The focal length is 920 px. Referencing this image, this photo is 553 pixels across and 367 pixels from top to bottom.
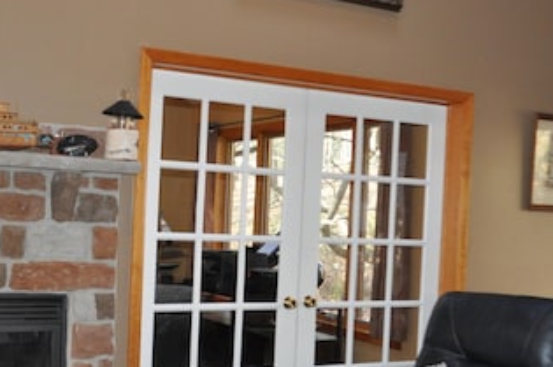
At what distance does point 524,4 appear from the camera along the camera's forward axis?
5.39m

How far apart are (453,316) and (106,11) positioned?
6.53 ft

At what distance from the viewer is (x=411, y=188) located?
507 cm

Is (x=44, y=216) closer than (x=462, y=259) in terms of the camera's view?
Yes

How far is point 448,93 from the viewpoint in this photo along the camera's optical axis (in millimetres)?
5078

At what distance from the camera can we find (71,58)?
400cm

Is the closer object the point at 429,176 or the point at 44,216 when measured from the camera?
the point at 44,216

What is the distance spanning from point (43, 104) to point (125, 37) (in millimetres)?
483

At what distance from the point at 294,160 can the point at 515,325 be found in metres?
1.61

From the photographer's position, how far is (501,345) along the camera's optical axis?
3.46 m

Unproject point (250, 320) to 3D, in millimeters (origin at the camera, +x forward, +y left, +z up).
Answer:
(4534, 130, -678)

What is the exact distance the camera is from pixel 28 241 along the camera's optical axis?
3.74 m

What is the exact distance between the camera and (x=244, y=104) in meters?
4.54

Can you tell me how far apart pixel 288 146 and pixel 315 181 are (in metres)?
0.23

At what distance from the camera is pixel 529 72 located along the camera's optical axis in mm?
5399

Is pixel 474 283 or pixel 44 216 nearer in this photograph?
pixel 44 216

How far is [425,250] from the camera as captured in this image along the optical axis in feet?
16.7

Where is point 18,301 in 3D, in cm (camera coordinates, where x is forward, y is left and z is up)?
(374, 105, -48)

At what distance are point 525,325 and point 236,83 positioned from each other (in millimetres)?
1871

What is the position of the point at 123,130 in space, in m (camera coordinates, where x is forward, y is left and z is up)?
(3.81, 0.63, 0.22)

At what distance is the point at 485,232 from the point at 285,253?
50.2 inches
